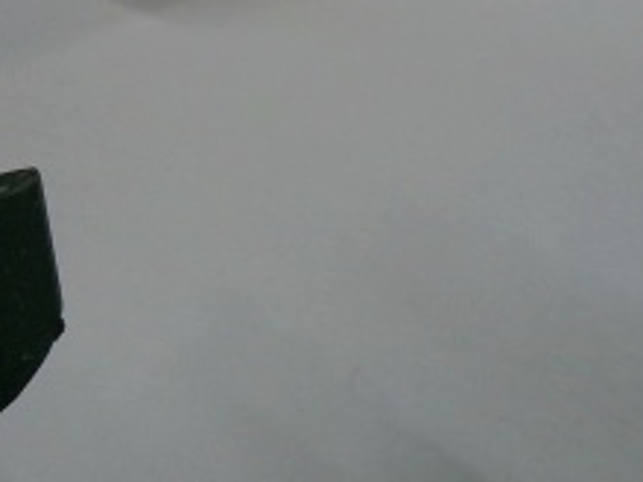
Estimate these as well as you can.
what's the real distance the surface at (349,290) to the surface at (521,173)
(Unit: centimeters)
7.5 centimeters
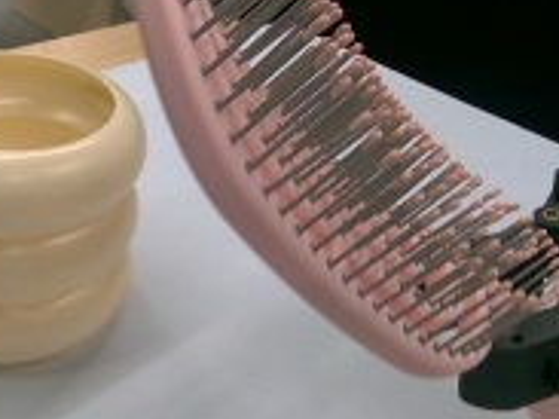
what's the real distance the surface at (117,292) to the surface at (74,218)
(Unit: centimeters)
6.3 centimeters
